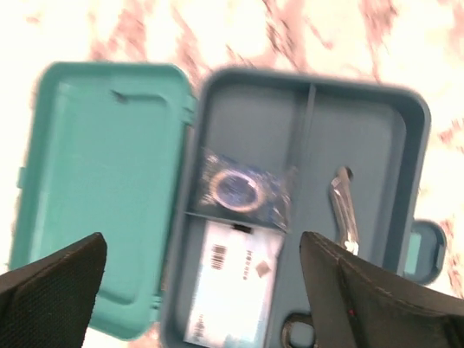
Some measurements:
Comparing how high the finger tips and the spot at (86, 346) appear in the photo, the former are higher.
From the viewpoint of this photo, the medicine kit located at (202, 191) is 25.1 cm away.
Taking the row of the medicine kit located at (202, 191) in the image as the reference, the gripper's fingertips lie below it.
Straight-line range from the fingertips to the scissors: 13.9 cm.
